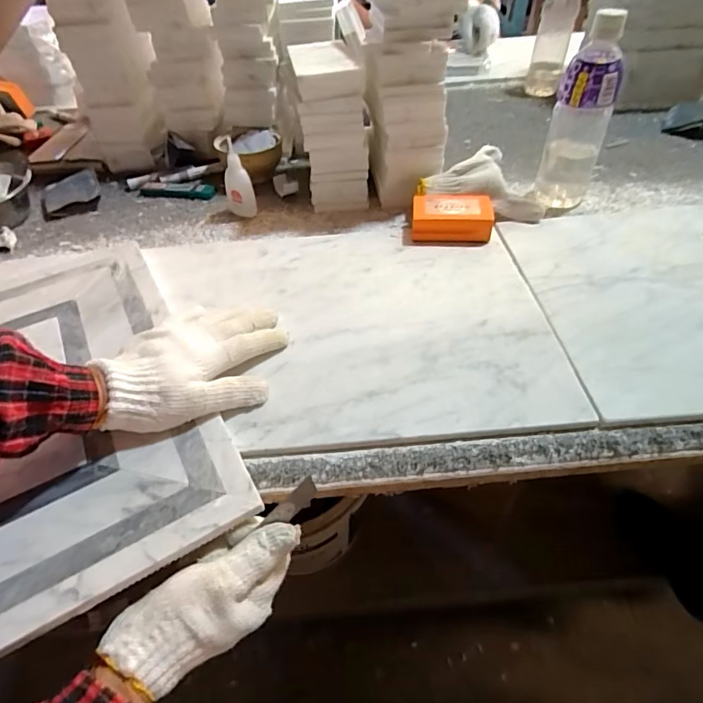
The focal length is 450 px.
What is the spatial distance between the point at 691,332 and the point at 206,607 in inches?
18.21

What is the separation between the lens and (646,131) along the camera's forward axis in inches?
30.05

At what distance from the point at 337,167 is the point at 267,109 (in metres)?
0.180

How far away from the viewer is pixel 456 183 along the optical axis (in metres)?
0.562

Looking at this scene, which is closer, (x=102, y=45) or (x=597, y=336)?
(x=597, y=336)

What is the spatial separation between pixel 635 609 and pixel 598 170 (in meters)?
0.883

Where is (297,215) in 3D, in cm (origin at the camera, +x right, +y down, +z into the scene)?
(-7.3, -18.4, 61.2)

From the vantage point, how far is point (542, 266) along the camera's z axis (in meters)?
0.493

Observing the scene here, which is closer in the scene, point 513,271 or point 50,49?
point 513,271

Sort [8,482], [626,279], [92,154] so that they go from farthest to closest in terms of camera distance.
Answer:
[92,154] → [626,279] → [8,482]

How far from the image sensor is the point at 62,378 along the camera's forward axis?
1.001 ft

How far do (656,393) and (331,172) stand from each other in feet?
1.446

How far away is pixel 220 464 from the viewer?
1.096 ft

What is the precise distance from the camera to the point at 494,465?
0.354 m

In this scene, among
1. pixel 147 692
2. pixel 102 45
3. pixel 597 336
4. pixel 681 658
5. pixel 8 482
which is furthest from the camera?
pixel 681 658

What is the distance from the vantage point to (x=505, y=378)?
15.50 inches

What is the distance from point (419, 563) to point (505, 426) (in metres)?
0.616

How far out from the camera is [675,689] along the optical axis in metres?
0.863

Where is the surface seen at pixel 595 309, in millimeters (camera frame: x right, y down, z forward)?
(240, -41, 444)

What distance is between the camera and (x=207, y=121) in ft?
2.216

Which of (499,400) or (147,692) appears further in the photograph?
(499,400)

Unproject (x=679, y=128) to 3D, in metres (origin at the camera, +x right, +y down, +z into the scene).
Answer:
(0.530, -0.361, 0.729)

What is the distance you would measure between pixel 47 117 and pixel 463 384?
1050mm
